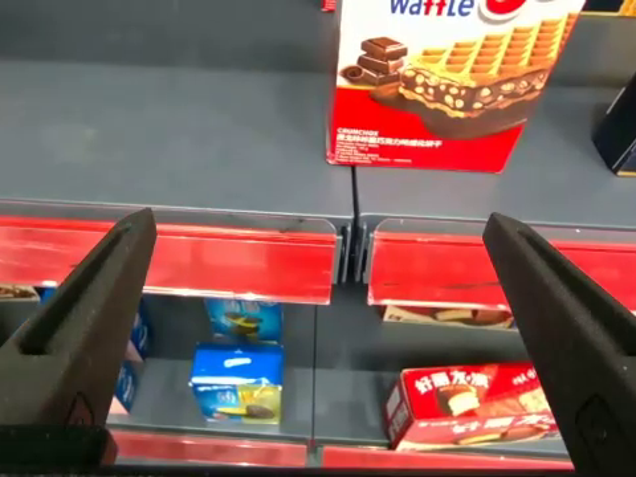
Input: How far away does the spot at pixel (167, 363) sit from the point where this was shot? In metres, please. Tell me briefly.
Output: The depth of the spot at pixel (167, 363) is 0.565 metres.
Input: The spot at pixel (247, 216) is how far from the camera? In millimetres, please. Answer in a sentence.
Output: In camera coordinates, the spot at pixel (247, 216) has a depth of 221 millimetres.
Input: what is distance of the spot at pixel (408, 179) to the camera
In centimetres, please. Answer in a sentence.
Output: The camera sees the spot at pixel (408, 179) at a depth of 24.2 centimetres.
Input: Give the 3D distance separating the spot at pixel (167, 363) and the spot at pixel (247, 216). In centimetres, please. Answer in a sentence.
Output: The 3D distance between the spot at pixel (167, 363) and the spot at pixel (247, 216) comes to 42.1 centimetres.
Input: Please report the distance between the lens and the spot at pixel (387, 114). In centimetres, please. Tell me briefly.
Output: The depth of the spot at pixel (387, 114) is 22.0 centimetres.
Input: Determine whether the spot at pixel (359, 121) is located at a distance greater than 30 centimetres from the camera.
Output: no
